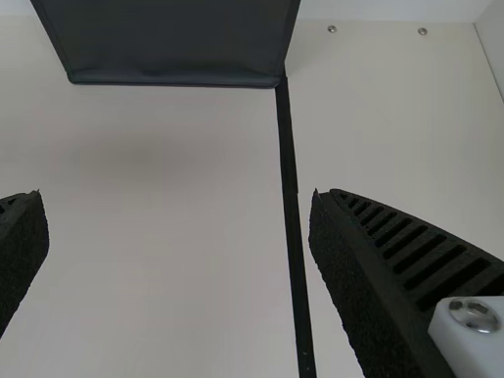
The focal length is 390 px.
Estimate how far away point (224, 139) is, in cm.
50.6
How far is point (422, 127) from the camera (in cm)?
52.3
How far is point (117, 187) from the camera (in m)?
0.47
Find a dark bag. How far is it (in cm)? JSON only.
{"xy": [176, 30], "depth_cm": 45.6}
